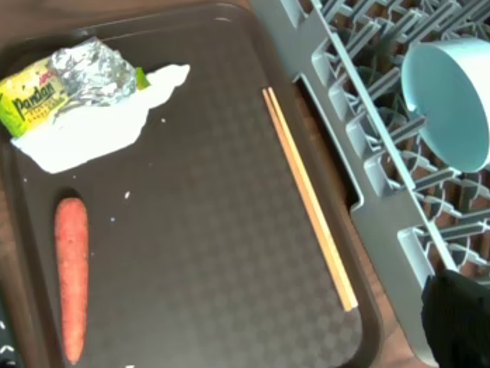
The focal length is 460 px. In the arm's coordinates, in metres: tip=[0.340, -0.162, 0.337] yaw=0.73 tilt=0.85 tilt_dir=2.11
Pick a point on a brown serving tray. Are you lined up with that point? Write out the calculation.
Brown serving tray: pixel (215, 309)
Where the gripper would land if it went straight down: (128, 309)
Error right in the image ≈ 0.079 m
Error up in the image ≈ 0.001 m
Image right, in the arm's axes = (cos(yaw), sin(yaw)) = (cos(0.73), sin(0.73)) = (0.745, 0.667)
Image up, in the arm's axes = (-sin(yaw), cos(yaw)) = (-0.667, 0.745)
Move = error right × image right + error up × image up = 0.079 × (0.745, 0.667) + 0.001 × (-0.667, 0.745) = (0.058, 0.053) m
Target = tip + move = (0.340, -0.162) + (0.058, 0.053) = (0.398, -0.109) m
Distance to move = √(0.058² + 0.053²) = 0.079 m
Lined up (within 0.02 m)? 0.079 ≥ 0.02, so no
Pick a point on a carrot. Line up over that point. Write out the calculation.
Carrot: pixel (72, 228)
Where the gripper would land if it went straight down: (128, 309)
Error right in the image ≈ -0.053 m
Error up in the image ≈ 0.065 m
Image right, in the arm's axes = (cos(yaw), sin(yaw)) = (cos(0.73), sin(0.73)) = (0.745, 0.667)
Image up, in the arm's axes = (-sin(yaw), cos(yaw)) = (-0.667, 0.745)
Move = error right × image right + error up × image up = -0.053 × (0.745, 0.667) + 0.065 × (-0.667, 0.745) = (-0.083, 0.013) m
Target = tip + move = (0.340, -0.162) + (-0.083, 0.013) = (0.257, -0.149) m
Distance to move = √((-0.083)² + 0.013²) = 0.084 m
Lined up before moving (within 0.02 m)? 0.084 ≥ 0.02, so no
